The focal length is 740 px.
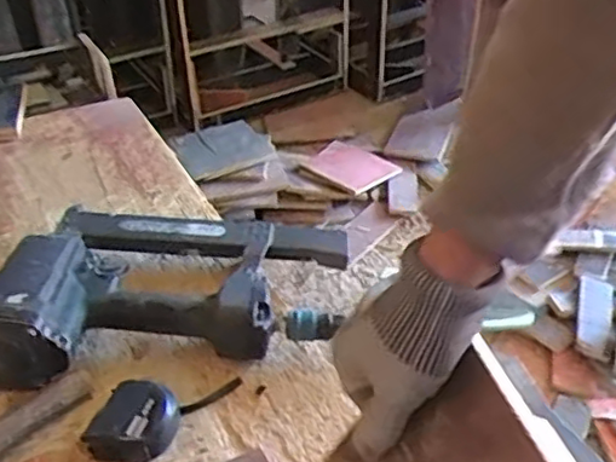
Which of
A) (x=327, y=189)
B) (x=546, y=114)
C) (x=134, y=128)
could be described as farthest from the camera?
(x=327, y=189)

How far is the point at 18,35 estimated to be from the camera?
152.6cm

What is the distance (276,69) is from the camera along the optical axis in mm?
2406

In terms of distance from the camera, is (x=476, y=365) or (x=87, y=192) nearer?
(x=476, y=365)

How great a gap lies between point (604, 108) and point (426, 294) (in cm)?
13.6

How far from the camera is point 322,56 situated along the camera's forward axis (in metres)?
2.556

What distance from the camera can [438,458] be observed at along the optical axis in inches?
17.52

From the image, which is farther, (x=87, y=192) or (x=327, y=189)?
(x=327, y=189)

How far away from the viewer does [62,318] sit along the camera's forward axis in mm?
612

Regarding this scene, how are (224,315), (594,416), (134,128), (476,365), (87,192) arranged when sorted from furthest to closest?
(594,416), (134,128), (87,192), (224,315), (476,365)

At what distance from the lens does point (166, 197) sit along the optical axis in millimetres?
858

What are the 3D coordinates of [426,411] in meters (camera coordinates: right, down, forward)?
(0.072, 0.110, 0.457)

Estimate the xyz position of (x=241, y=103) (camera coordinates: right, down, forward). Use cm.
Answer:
(-20.0, -38.3, 222.3)

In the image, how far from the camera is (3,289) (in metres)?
0.607

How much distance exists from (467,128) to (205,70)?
1937 mm

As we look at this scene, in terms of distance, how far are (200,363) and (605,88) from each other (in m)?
0.414

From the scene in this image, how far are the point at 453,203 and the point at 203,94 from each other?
187.5 cm

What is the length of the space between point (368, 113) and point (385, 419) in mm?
1939

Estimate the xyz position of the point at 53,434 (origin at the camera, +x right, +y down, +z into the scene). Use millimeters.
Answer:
(-204, 164, 590)

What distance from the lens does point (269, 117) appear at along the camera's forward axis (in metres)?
2.261

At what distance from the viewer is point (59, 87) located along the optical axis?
1130 mm

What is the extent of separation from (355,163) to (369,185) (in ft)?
0.289

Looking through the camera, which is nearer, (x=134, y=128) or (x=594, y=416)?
(x=134, y=128)
